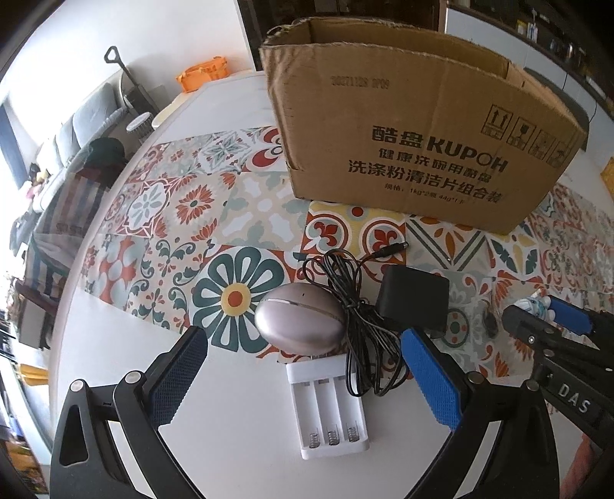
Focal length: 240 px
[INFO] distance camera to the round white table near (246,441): 0.138 m.
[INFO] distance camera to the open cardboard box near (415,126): 0.117 m.
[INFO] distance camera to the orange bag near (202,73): 0.941 m.
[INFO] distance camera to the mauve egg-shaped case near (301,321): 0.147 m.
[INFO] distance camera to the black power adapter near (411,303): 0.143 m.
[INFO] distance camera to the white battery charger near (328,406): 0.141 m.
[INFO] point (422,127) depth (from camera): 0.115 m.
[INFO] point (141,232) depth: 0.243 m.
